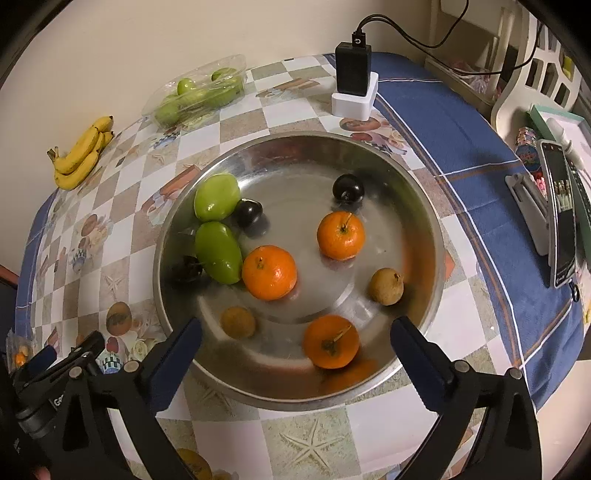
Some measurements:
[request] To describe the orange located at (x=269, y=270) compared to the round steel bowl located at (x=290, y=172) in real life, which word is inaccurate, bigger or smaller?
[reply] bigger
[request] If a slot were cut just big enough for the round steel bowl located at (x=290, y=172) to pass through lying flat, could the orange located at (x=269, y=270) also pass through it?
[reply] yes
